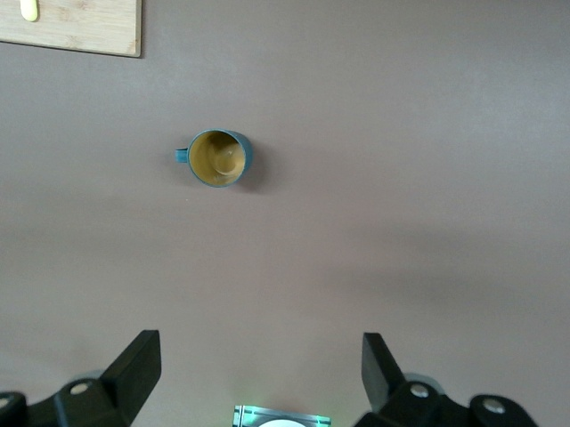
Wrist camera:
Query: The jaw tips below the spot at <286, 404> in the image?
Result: no
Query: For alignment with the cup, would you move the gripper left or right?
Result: left
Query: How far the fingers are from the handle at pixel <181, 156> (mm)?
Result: 389 millimetres
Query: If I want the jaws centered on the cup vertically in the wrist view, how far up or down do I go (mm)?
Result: 109 millimetres up
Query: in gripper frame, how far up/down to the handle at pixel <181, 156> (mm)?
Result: 105 millimetres up
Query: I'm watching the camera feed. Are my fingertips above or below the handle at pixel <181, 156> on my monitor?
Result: below
